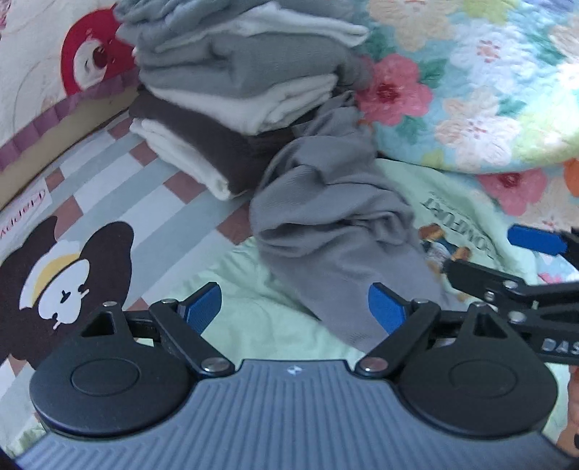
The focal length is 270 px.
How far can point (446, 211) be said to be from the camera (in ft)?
1.24

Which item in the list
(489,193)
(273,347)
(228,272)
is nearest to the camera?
(273,347)

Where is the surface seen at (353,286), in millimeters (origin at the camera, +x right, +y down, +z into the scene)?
(63, 64, 271)

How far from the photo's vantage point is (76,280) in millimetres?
291

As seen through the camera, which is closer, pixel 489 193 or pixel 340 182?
pixel 340 182

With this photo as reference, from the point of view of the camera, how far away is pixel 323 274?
0.921 ft

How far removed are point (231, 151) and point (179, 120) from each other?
115 mm

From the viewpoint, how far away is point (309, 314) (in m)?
0.28

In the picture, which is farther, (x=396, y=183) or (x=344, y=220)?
(x=396, y=183)

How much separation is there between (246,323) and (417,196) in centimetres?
31.4

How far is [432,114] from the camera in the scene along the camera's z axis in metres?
0.40

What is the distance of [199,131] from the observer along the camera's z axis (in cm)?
33.5

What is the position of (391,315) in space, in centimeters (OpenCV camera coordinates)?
(4.4, 4.1, 11.1)

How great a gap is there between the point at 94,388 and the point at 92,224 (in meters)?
0.41

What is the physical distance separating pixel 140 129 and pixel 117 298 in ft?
1.00

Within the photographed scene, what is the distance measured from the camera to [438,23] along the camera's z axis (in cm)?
31.3

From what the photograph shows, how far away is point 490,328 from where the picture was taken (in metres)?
0.07

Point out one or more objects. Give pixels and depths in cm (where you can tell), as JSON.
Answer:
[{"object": "crumpled grey garment", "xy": [325, 235], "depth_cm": 28.0}, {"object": "striped bedsheet", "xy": [108, 188], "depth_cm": 38.9}, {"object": "floral quilt", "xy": [470, 90], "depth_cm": 34.9}, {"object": "pale green printed T-shirt", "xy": [452, 213], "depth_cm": 37.3}, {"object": "bear-print pillow", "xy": [43, 47]}]
